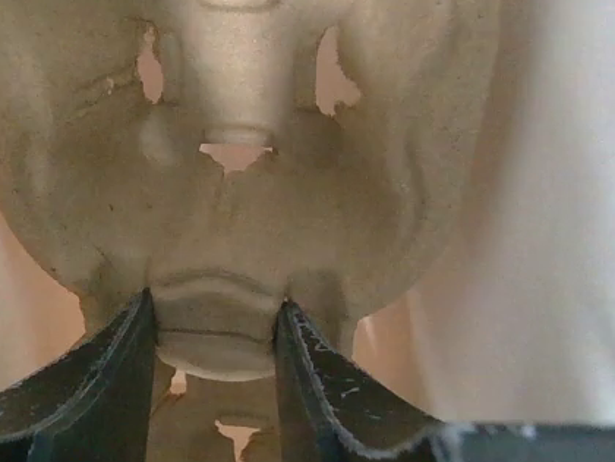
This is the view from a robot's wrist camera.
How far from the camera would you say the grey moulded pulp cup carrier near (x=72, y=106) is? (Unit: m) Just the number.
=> 0.131
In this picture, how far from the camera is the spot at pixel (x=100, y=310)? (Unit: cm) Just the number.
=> 14.0
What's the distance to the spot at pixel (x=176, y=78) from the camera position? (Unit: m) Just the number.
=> 0.148
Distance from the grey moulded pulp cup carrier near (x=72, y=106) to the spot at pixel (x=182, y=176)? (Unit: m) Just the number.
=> 0.034
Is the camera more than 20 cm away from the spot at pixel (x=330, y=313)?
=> No.
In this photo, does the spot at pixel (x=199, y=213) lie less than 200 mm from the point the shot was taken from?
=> Yes.
